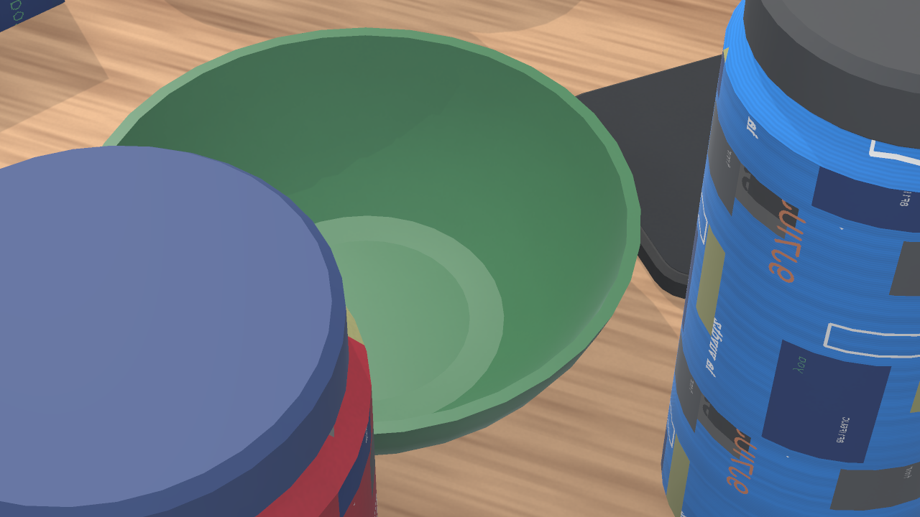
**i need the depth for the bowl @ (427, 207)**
approx. 441 mm

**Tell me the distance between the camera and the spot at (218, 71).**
approx. 426 mm

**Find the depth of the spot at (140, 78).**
approx. 483 mm

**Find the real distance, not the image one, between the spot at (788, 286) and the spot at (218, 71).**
approx. 173 mm

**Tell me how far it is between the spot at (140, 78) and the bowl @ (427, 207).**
approx. 97 mm

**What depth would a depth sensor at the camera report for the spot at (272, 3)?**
approx. 506 mm

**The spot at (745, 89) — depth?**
approx. 294 mm

